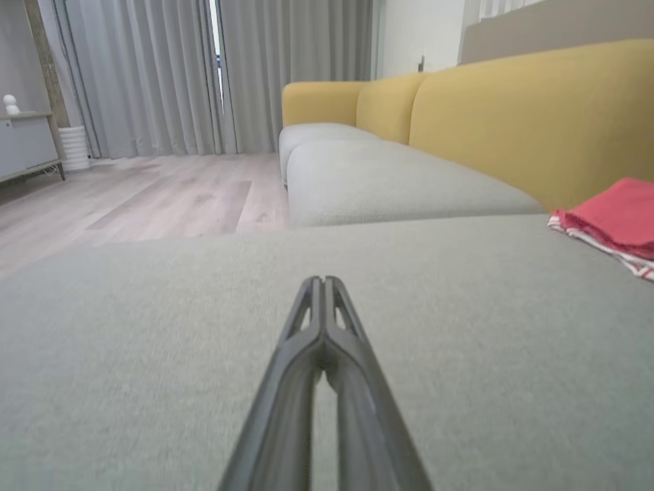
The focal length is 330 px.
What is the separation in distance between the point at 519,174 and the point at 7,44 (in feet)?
11.337

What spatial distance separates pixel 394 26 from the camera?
2.706 meters

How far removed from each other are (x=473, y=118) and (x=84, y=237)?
1.628 metres

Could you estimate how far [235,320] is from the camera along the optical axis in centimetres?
27.5

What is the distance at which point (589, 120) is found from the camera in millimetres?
691

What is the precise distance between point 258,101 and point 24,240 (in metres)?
2.574

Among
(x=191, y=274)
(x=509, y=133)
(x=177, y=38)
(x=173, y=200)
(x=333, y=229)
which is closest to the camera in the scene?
(x=191, y=274)

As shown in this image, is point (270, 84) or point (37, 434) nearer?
point (37, 434)

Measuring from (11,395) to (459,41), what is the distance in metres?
2.155

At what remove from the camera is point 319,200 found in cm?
75.6

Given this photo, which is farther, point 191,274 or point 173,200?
point 173,200

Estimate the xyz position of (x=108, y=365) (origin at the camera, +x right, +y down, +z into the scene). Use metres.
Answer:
(-0.158, 0.087, 0.231)

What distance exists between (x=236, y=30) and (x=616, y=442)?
3.821 m

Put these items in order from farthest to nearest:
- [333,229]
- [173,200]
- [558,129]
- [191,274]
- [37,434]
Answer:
[173,200] > [558,129] > [333,229] > [191,274] > [37,434]

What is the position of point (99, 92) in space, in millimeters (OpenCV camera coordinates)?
(-2213, -1490, 3181)

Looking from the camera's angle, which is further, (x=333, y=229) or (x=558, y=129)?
(x=558, y=129)

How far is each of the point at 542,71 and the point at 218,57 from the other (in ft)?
10.492

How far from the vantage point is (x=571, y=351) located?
242 millimetres

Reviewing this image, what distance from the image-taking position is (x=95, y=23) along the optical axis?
116.88 inches

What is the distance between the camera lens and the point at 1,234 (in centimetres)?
145.9

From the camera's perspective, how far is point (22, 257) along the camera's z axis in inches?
48.70

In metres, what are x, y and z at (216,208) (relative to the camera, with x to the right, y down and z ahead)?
(-0.596, -0.201, 1.801)

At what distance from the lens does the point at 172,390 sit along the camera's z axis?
0.213 metres
